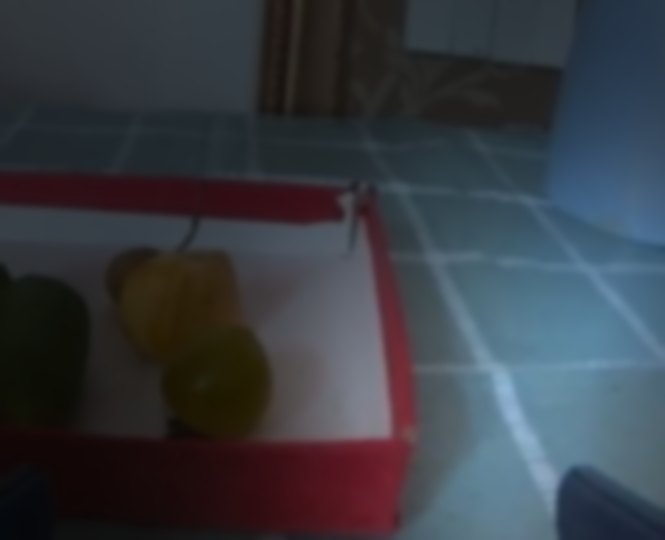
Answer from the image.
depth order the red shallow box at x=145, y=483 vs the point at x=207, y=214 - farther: the point at x=207, y=214
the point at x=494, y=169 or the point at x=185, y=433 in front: the point at x=185, y=433
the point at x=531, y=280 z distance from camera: 384 mm
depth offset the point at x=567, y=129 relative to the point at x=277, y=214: 129 mm
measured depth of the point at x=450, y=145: 585 mm
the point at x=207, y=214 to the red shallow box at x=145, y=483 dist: 191 mm
